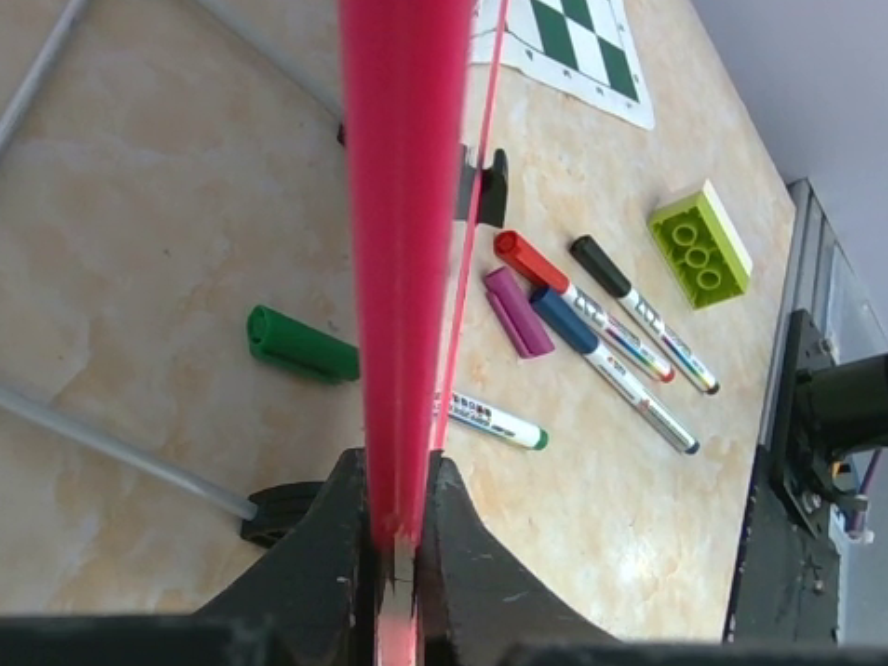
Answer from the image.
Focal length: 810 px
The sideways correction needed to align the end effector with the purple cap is 5.6 centimeters right.
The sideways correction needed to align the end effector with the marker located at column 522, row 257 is 5.5 centimeters right.
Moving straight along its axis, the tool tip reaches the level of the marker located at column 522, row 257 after 18.2 centimeters.
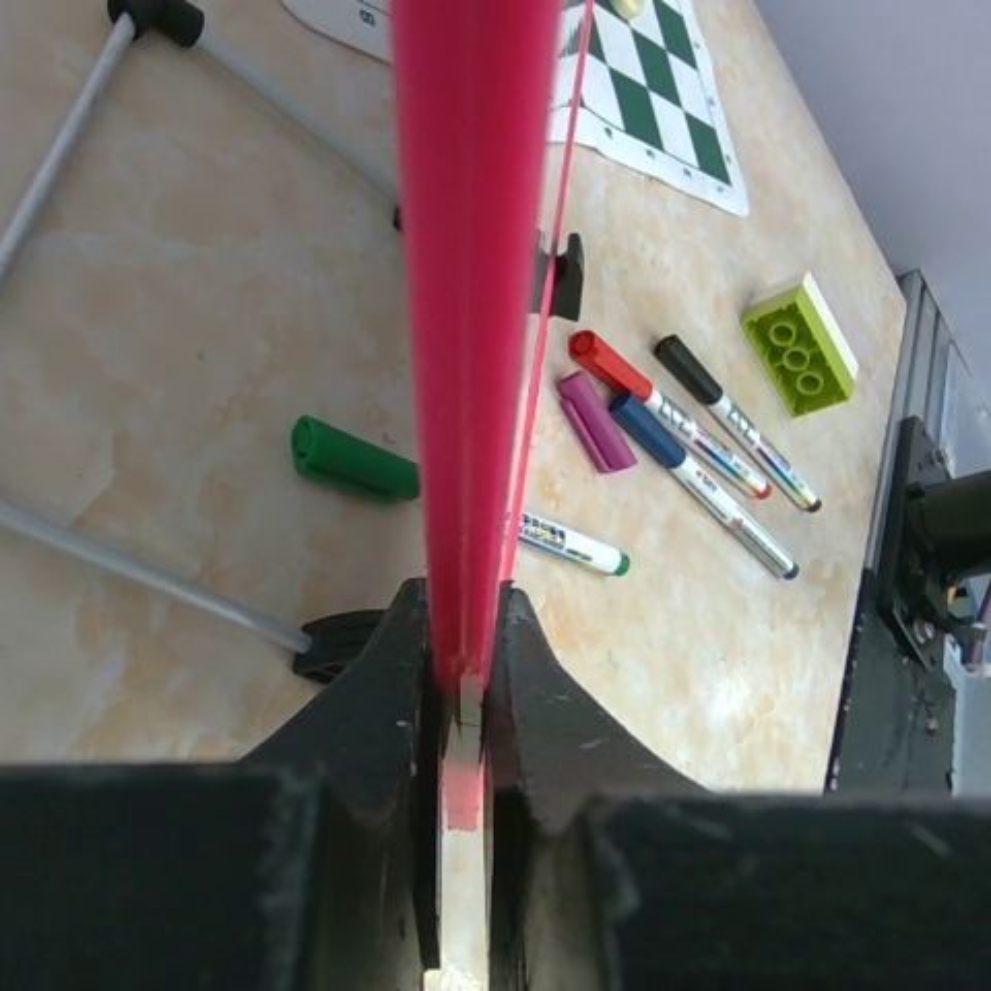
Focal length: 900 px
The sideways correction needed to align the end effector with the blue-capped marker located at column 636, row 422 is 6.9 centimeters right.
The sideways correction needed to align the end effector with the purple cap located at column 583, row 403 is 4.5 centimeters right.
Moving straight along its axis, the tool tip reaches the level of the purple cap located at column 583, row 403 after 15.9 centimeters.
